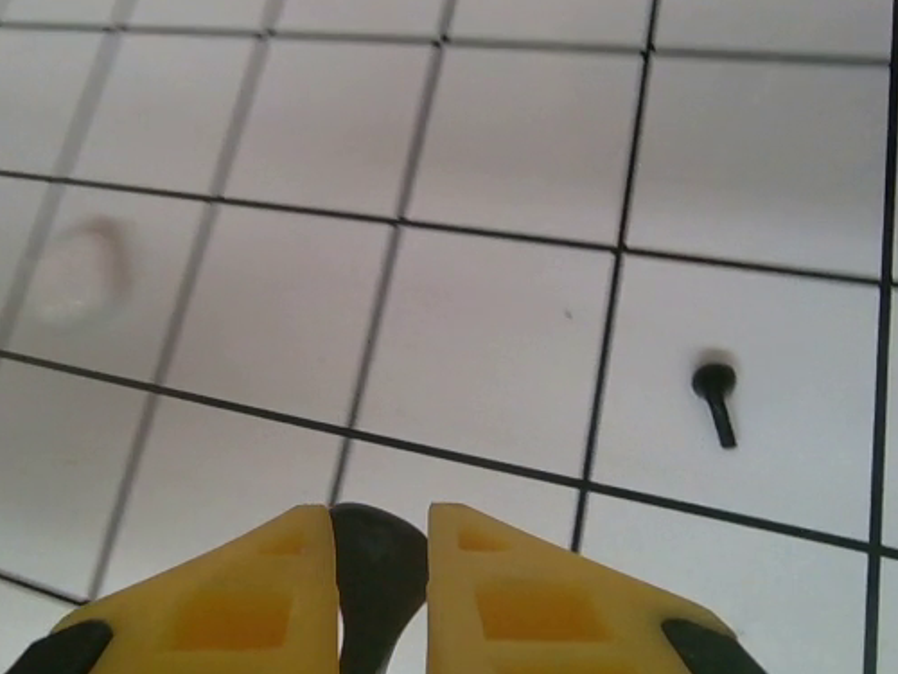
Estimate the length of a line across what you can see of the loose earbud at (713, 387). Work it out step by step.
Physical span ≈ 2.6 cm
Endpoints: (713, 361), (715, 430)
Span in pixels = √((715 - 713)² + (430 - 361)²) = 69 px
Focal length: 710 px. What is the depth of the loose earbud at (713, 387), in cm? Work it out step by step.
Depth = focal length × physical span / span in pixels = 710 × 2.6 / 69 = 26.8 cm
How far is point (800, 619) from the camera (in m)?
0.25
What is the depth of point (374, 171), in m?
0.35
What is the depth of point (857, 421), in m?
0.26
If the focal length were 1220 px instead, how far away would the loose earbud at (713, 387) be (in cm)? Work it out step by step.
Depth = focal length × physical span / span in pixels = 1220 × 2.6 / 69 = 46.0 cm
